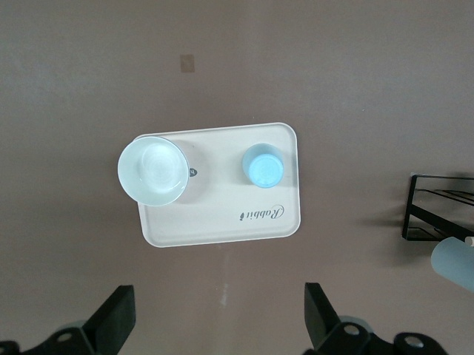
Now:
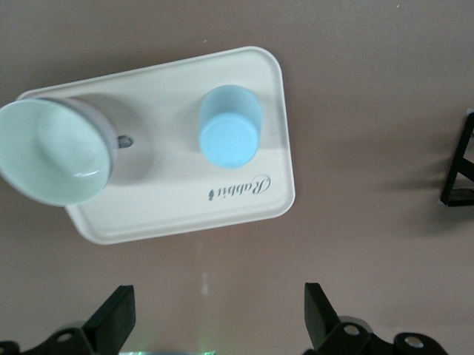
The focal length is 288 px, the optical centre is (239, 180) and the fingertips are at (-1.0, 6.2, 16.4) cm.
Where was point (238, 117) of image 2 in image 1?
[273, 157]
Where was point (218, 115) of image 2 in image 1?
[261, 155]
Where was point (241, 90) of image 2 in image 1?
[271, 146]
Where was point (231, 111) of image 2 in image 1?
[269, 153]
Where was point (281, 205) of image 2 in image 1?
[290, 228]
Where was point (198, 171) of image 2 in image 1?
[236, 198]
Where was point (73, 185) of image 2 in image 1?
[154, 195]
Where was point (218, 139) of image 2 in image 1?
[260, 168]
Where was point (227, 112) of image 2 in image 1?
[266, 154]
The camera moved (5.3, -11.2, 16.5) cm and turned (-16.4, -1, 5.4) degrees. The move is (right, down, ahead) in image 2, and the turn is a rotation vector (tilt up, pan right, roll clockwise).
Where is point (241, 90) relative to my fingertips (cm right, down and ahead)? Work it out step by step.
In image 1: (271, 146)
Lens distortion: small
Corrected for the turn = (271, 146) rotated by (16.4, 1, -5.4) degrees = (271, 53)
Disparity in y = 53 - 90 = -37 px
Pixels from centre = 53 - 180 = -127 px
Depth = (focal length × move down - pixels from centre × move ahead) / disparity = (288 × (-11.2) - (-127) × 16.5) / (-37) = (-3225.6 - (-2095.5)) / (-37) = -1130.1 / (-37) = 30.5 cm
Right of the camera = (x - centre x) × depth / focal length = (241 - 239) × 30.5 / 288 = 0.2 cm
Down from the camera = (y - centre y) × depth / focal length = (90 - 180) × 30.5 / 288 = -9.5 cm
Offset = (right, down, depth) - fingertips = (0.2, -9.5, 30.5) - (-1.0, 6.2, 16.4) = (1.2, -15.7, 14.1) cm
Between the fingers? no
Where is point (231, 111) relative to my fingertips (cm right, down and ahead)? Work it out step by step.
In image 1: (269, 153)
Lens distortion: small
Corrected for the turn = (269, 153) rotated by (16.4, 1, -5.4) degrees = (270, 62)
Disparity in y = 62 - 111 = -49 px
Pixels from centre = 62 - 180 = -118 px
Depth = (focal length × move down - pixels from centre × move ahead) / disparity = (288 × (-11.2) - (-118) × 16.5) / (-49) = (-3225.6 - (-1947)) / (-49) = -1278.6 / (-49) = 26.1 cm
Right of the camera = (x - centre x) × depth / focal length = (231 - 239) × 26.1 / 288 = -0.7 cm
Down from the camera = (y - centre y) × depth / focal length = (111 - 180) × 26.1 / 288 = -6.3 cm
Offset = (right, down, depth) - fingertips = (-0.7, -6.3, 26.1) - (-1.0, 6.2, 16.4) = (0.3, -12.5, 9.7) cm
Between the fingers? no
